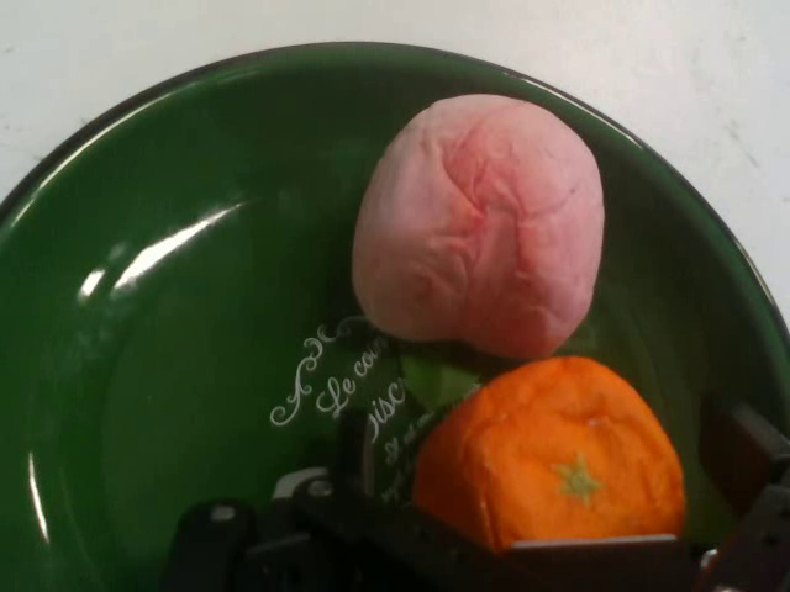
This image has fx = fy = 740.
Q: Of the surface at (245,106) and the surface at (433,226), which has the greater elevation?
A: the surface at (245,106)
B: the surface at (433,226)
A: B
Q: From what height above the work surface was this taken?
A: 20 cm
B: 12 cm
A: A
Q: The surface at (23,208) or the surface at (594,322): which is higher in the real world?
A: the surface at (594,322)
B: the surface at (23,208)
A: B
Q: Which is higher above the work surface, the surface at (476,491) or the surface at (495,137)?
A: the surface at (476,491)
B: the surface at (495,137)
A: B
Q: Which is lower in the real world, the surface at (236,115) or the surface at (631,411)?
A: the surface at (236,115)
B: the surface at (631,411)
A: A
